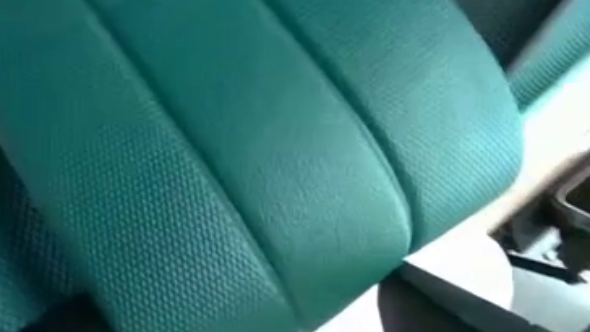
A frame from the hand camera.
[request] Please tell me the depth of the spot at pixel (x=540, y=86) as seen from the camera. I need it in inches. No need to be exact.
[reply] 5 in
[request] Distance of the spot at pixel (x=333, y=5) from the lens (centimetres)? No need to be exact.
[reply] 8 cm
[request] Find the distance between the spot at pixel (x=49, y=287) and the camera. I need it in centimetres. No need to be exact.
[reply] 9 cm
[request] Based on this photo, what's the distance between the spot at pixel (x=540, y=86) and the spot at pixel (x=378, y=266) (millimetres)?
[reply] 79 mm
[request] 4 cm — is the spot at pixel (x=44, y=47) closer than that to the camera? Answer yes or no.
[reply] no
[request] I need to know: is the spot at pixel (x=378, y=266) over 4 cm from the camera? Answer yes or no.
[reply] yes
